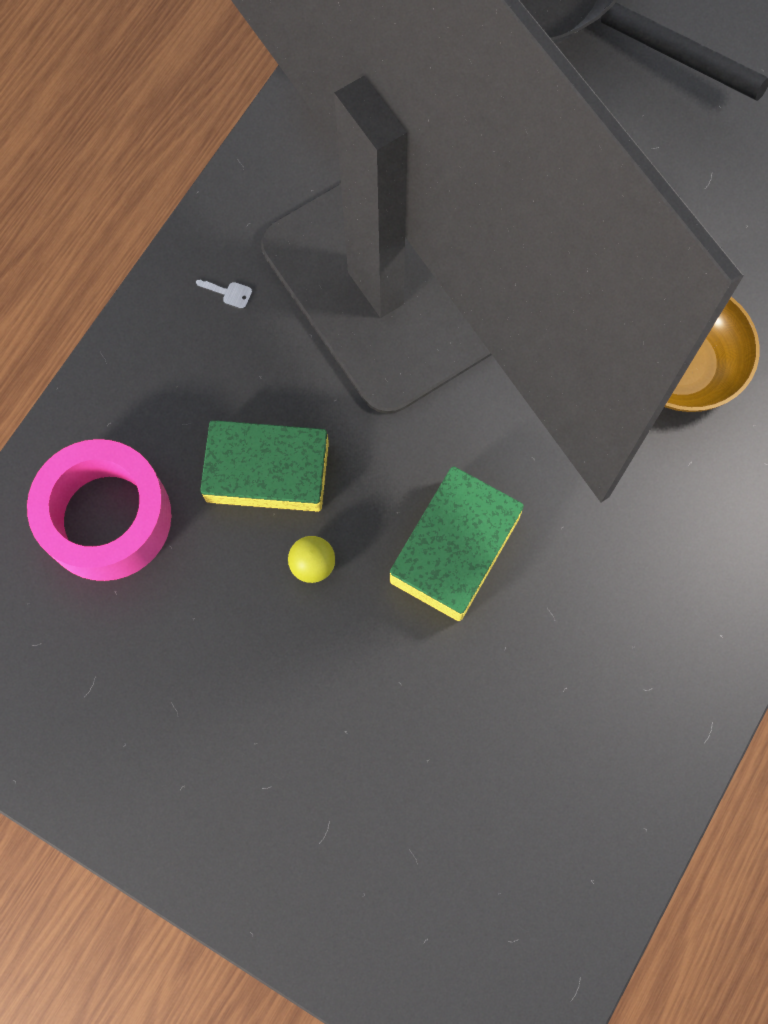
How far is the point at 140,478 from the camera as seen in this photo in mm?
1007

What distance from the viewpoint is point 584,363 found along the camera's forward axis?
30.81 inches

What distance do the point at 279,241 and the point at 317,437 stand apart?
0.670ft

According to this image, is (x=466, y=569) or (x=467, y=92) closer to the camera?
(x=467, y=92)

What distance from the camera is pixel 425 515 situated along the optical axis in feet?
3.30

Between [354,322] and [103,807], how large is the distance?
18.59 inches

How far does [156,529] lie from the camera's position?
39.48 inches

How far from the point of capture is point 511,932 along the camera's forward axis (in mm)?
951

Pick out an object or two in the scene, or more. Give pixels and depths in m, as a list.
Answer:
- monitor [488, 221]: 0.793 m
- key [230, 293]: 1.102 m

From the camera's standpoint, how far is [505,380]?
3.543 feet

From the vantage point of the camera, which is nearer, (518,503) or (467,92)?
(467,92)

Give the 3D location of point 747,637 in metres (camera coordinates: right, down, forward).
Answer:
(0.308, 0.106, 1.014)

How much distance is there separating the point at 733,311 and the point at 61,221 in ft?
4.75

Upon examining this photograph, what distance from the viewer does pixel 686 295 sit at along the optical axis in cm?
60.7

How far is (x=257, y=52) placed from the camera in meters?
2.25

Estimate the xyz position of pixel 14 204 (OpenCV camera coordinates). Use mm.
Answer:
(-666, -555, 2162)

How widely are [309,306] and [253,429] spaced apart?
13.5 centimetres

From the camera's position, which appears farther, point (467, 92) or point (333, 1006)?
point (333, 1006)
